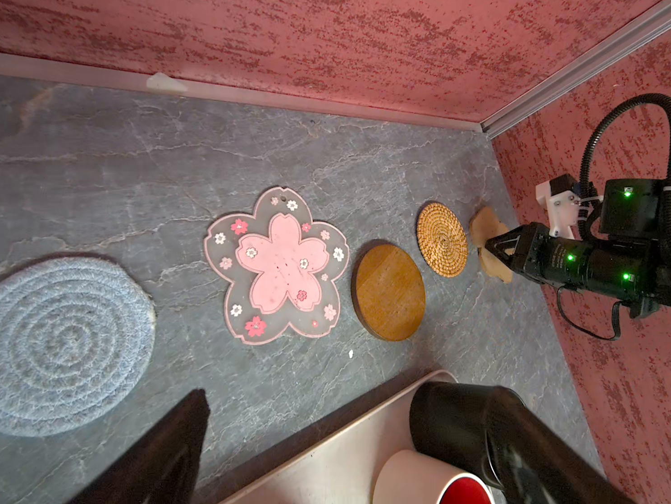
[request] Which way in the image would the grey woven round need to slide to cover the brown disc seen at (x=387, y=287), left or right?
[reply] right
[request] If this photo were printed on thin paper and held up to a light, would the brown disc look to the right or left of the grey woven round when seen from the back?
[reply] left
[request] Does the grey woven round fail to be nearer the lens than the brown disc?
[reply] no
